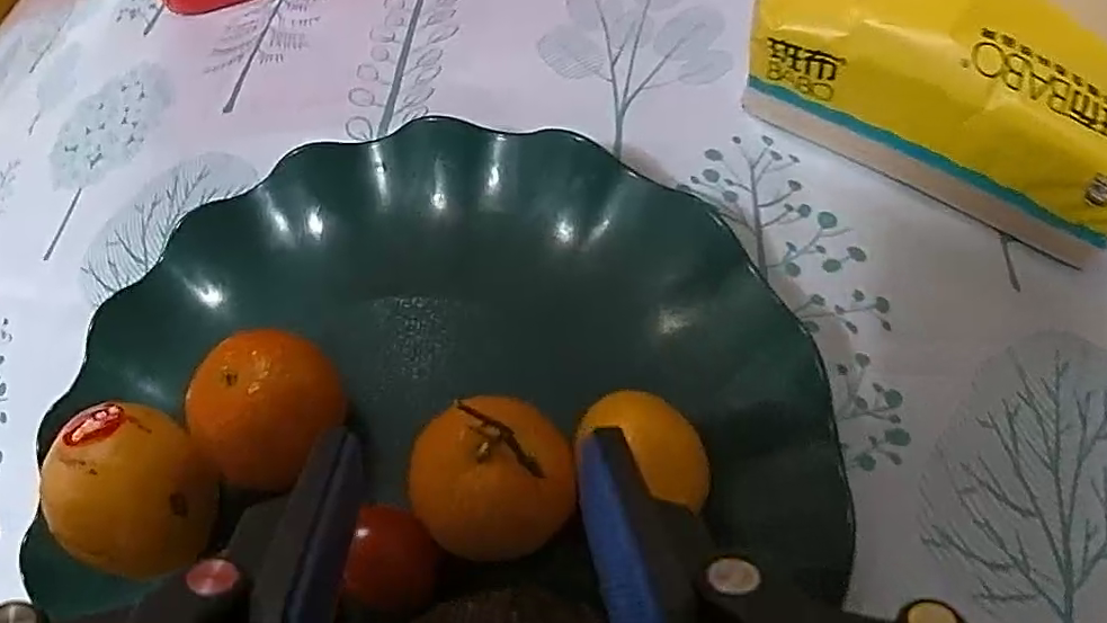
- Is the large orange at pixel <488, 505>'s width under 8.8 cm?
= Yes.
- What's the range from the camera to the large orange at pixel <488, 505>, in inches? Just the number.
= 5.7
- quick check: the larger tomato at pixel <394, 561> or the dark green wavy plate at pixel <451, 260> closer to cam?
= larger tomato
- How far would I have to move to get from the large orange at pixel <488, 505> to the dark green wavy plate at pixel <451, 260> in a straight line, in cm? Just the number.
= 8.7
